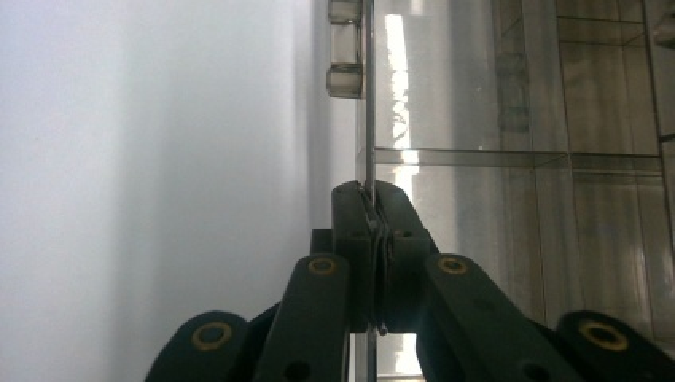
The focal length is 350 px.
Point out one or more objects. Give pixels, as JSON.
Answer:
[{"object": "thin clear panel", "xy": [366, 120]}]

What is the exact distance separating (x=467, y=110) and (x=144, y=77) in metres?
0.15

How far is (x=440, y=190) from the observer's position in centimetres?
16.1

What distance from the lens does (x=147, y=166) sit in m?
0.16

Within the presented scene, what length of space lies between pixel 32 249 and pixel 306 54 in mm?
150

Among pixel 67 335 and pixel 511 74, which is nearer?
pixel 67 335

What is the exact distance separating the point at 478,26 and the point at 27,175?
0.22 m

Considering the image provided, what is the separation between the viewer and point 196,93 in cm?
16.1

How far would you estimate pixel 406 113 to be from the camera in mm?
164

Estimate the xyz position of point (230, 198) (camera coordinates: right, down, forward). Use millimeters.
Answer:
(-49, 3, 157)

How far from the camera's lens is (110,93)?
0.518ft

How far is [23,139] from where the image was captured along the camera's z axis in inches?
6.02

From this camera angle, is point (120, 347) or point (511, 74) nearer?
point (120, 347)

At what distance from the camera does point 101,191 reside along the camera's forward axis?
154 mm

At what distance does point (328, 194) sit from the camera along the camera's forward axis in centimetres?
16.0

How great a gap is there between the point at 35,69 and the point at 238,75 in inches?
3.55

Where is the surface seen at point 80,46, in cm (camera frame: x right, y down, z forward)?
(-11.9, -6.6, 15.9)
